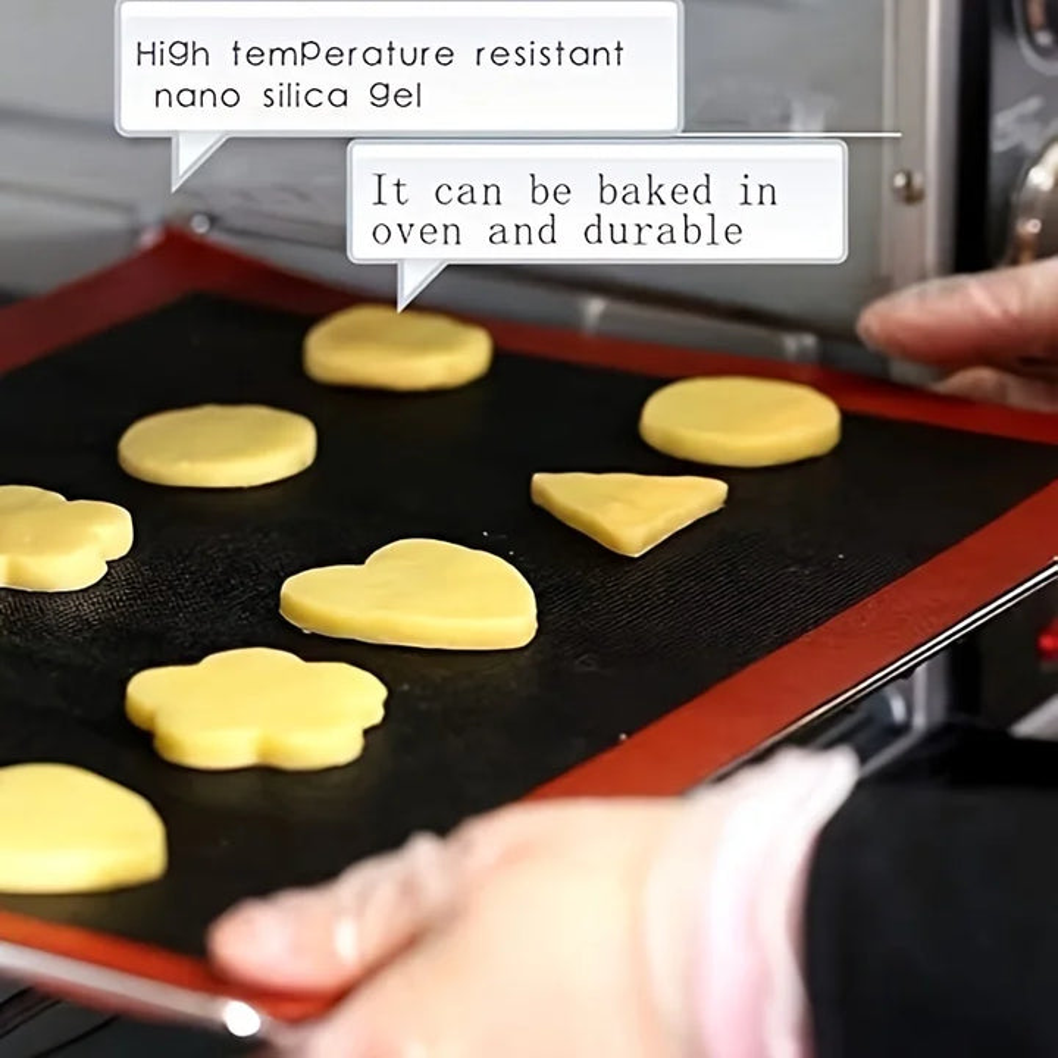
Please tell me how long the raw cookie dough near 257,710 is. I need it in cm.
5.8cm, roughly.
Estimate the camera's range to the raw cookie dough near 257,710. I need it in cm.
I'd say 81.8cm.
